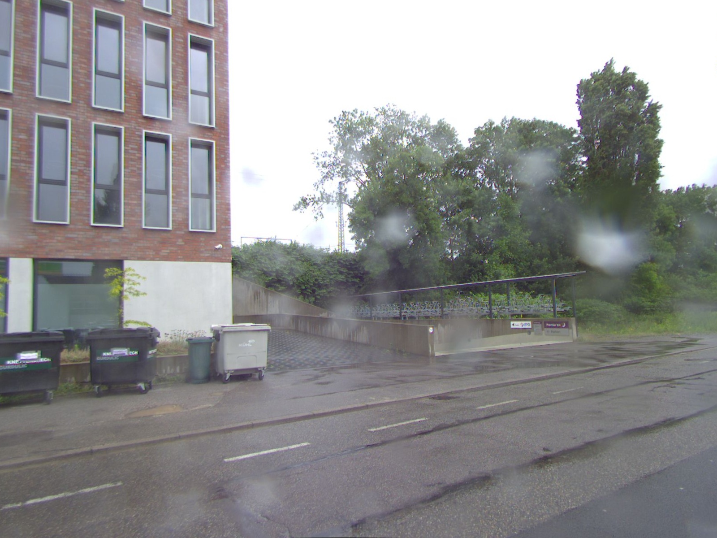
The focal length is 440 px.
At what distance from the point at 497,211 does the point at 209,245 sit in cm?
3713

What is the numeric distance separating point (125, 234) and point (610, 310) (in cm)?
4172

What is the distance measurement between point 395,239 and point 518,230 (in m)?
16.0

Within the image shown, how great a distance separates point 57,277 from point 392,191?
27.8 m

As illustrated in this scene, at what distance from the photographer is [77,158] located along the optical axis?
1239 cm

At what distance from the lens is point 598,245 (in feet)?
155

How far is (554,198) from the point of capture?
45324mm

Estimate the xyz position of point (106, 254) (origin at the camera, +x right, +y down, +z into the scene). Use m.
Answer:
(-7.36, -0.41, 12.66)

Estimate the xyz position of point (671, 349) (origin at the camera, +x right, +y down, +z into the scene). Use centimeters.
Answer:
(962, 238, 1384)

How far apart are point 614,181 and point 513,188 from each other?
34.1ft

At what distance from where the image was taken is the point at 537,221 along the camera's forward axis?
1820 inches

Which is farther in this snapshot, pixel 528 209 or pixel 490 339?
pixel 528 209

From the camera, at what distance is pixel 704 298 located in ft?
187

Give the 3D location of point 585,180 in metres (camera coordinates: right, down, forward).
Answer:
(24.88, -9.34, 49.22)

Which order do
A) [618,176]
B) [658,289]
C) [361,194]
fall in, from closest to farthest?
[361,194] → [618,176] → [658,289]

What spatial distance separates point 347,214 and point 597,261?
91.6ft

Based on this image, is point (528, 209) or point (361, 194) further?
point (528, 209)

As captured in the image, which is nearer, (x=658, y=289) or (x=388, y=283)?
(x=388, y=283)

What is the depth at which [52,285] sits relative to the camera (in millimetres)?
12017

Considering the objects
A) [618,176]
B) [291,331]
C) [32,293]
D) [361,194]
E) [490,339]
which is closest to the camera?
[32,293]

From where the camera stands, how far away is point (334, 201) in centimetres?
4656

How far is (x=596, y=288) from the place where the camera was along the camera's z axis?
4749 cm

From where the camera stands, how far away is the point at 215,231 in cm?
1426
